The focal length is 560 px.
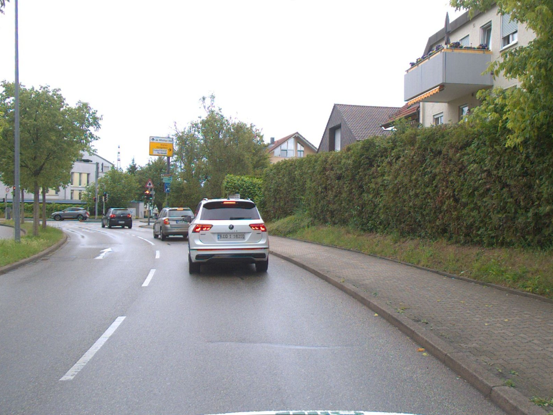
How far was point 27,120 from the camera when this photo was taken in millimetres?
21042

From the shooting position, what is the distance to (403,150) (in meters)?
15.1

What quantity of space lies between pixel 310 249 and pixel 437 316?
34.0 ft

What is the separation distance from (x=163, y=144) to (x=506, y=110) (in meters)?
38.5

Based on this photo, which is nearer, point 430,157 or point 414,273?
point 414,273

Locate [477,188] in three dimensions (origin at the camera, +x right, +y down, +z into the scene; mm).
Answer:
(4120, -365, 11347)

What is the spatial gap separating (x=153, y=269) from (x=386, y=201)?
22.0 ft

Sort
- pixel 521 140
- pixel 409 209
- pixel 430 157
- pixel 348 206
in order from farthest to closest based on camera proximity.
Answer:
pixel 348 206
pixel 409 209
pixel 430 157
pixel 521 140

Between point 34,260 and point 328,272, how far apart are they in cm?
918

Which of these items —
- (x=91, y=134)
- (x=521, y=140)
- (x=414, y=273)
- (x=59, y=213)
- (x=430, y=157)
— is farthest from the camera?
(x=59, y=213)

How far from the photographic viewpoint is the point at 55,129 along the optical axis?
21.3 metres

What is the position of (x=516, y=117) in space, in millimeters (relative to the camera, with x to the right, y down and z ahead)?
(4295, -1538, 9869)

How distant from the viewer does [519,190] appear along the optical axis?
31.3 feet

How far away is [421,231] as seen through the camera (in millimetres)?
14019

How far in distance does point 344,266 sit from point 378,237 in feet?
13.4

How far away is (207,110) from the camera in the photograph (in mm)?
45968

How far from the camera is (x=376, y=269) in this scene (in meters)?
12.2

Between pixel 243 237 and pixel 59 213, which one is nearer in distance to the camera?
pixel 243 237

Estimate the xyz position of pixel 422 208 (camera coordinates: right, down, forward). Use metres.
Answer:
(3.56, 0.03, 13.52)

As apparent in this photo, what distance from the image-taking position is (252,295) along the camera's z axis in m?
9.65

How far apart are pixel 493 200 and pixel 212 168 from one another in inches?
1368

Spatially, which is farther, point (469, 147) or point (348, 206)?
point (348, 206)

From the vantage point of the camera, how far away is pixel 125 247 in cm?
2153
